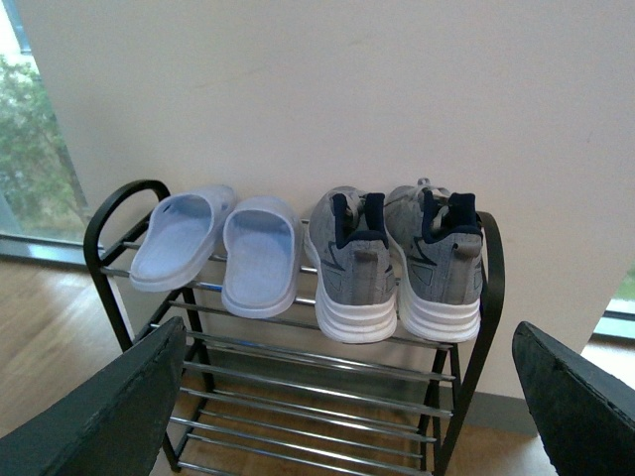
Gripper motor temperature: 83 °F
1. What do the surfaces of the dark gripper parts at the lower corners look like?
They are black with fine ridged lines running across them.
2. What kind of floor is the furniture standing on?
It is standing on a brown floor that looks like wood.
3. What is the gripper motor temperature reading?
83 °F
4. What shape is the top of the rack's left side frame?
It curves over in a rounded arch.
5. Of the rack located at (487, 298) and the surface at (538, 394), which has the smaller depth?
The surface at (538, 394), by the look of it.
